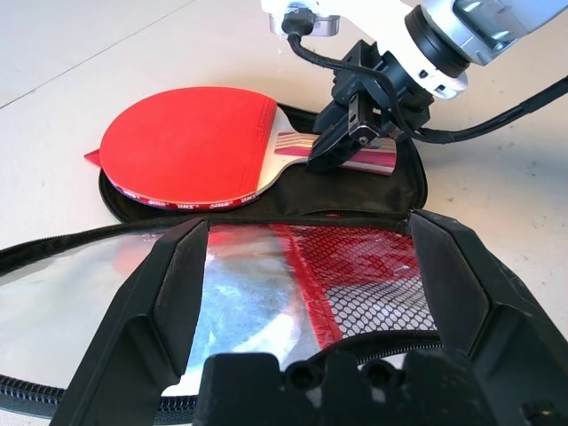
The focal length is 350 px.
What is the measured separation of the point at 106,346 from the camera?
0.231 ft

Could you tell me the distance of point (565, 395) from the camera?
0.198 feet

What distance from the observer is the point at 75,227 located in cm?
25.9

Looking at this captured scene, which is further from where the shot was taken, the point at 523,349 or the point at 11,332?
the point at 11,332

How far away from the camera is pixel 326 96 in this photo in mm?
355

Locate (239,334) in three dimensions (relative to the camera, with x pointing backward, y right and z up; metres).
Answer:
(-0.198, -0.025, -0.068)

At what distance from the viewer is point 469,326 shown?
0.273 ft

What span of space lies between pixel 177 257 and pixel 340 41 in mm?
417

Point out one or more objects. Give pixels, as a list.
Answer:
- ping-pong paddle [191, 142]

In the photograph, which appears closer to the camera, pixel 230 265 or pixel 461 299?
pixel 461 299

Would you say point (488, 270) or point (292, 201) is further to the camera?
point (292, 201)

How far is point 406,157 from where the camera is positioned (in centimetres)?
29.8

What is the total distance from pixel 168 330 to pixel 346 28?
46.5 cm

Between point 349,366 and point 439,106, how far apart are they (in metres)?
0.347

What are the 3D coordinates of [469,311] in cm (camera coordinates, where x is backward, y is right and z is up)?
(-8.4, 4.5, -2.3)

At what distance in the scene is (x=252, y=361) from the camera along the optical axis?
0.064m

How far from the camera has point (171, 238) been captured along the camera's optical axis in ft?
0.337

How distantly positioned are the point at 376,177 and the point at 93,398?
0.257m
